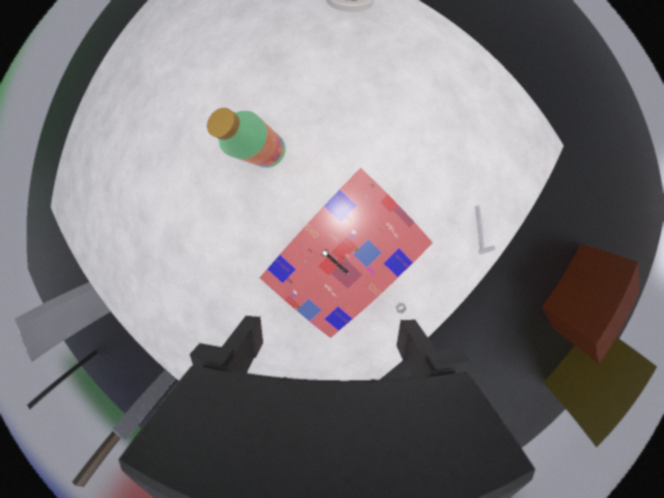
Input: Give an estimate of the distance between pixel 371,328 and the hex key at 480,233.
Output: 23.8 cm.
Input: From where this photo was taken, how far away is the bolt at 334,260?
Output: 30.4 cm.
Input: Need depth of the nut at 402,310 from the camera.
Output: 35.3 cm.
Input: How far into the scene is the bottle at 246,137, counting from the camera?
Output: 20.0 cm.
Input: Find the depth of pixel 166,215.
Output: 34.2 cm.
